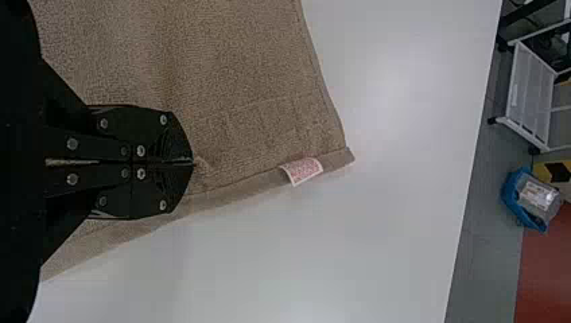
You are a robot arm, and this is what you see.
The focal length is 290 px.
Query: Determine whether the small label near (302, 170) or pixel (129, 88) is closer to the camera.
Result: pixel (129, 88)
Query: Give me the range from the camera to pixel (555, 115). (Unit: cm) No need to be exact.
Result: 171
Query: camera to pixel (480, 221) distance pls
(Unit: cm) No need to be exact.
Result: 150
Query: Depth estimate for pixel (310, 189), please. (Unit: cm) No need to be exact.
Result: 25
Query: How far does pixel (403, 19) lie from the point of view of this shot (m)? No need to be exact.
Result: 0.32
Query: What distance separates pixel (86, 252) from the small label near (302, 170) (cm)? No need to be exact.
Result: 16
